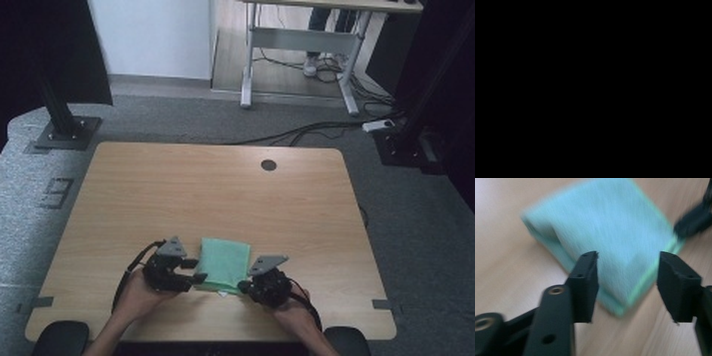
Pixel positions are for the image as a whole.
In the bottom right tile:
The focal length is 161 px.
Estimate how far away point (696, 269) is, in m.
0.18
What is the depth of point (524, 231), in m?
0.16
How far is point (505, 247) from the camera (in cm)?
14.8
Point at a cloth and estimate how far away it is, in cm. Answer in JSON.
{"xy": [609, 240], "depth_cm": 15.2}
